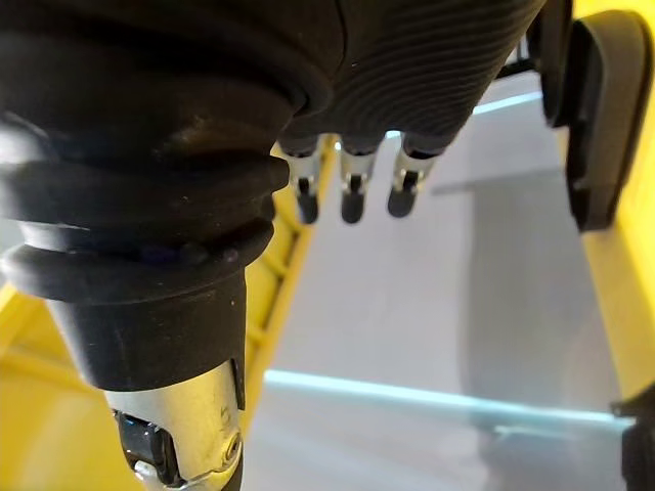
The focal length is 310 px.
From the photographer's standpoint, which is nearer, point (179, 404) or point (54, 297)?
point (54, 297)

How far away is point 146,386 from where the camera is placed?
0.270 feet

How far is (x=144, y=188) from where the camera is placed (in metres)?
0.054

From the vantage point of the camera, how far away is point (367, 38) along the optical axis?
0.066 m

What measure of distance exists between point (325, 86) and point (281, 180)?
0.023m

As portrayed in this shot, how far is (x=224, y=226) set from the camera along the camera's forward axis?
0.069 meters

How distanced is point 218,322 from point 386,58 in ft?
0.257

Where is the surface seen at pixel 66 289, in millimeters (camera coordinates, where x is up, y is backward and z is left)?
(-6, -60, 50)

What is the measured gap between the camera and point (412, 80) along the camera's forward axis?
0.079 metres

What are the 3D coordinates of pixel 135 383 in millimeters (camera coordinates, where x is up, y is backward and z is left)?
(-33, -81, 49)

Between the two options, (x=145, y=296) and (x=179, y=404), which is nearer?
(x=145, y=296)

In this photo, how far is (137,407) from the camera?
0.085 meters

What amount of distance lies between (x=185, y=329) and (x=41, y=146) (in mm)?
48

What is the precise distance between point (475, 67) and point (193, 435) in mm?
132

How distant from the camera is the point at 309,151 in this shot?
0.427ft

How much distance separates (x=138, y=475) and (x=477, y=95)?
15.9 centimetres

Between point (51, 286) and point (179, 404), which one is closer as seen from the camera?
point (51, 286)

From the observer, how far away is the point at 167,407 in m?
0.088

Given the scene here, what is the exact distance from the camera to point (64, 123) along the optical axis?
4.8cm

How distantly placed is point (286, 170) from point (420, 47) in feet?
0.135

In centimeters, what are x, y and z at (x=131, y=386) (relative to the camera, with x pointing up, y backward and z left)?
(-3.4, -8.1, 5.0)
